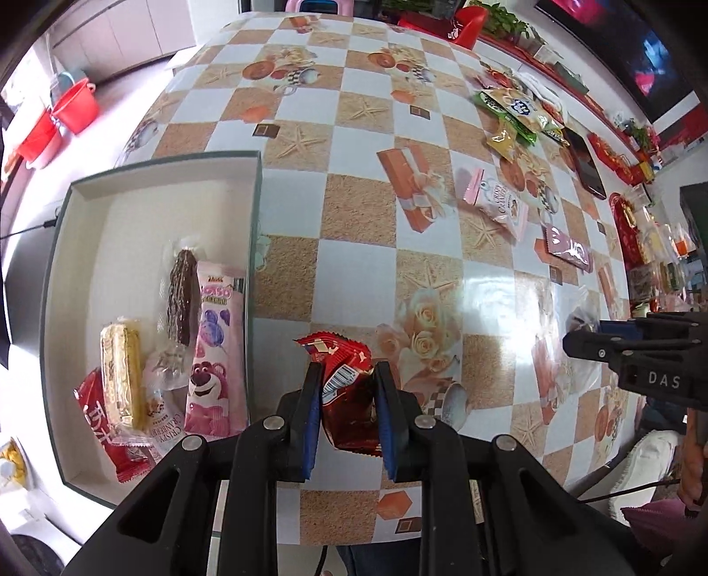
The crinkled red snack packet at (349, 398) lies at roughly 112 mm from the camera.
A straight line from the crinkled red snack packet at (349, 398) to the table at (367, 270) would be 112 mm long.
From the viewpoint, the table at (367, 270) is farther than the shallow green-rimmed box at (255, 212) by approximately 27 mm.
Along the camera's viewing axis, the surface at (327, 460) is 171 mm out.
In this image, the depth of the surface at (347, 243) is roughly 204 mm.
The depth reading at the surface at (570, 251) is 238 mm.
